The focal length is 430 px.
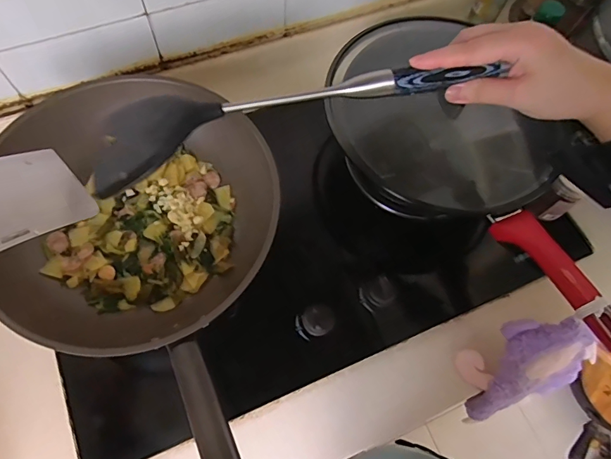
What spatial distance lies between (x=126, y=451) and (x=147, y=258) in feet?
1.62

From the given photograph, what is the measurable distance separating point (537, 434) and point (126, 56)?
4.900 feet

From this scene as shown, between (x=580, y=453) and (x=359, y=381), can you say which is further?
(x=580, y=453)

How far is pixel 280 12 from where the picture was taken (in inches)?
26.18

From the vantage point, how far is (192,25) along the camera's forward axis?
617 millimetres

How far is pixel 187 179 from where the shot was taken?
0.57 meters

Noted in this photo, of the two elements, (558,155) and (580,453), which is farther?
(580,453)

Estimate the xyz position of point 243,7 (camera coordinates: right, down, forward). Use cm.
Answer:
(-9.1, -32.6, 62.8)

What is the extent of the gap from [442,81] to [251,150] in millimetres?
239

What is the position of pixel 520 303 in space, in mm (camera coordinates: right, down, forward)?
(304, 105, 613)

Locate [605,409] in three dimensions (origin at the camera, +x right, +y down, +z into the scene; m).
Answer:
(0.856, 0.512, 1.245)

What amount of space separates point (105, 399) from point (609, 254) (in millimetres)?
873

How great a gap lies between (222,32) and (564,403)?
1.41 meters

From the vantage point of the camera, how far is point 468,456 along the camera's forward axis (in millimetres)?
1332

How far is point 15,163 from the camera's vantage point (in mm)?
377

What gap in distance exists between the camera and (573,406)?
1321 mm

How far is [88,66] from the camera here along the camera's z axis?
2.005 feet

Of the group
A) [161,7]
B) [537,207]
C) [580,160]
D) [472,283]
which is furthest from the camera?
[472,283]

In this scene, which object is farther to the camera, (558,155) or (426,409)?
(426,409)

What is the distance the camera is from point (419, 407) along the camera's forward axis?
55.6 cm

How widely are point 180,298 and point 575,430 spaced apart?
1.35 meters

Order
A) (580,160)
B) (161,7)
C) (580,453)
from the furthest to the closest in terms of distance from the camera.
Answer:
1. (580,453)
2. (161,7)
3. (580,160)

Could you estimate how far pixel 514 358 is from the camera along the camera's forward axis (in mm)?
526
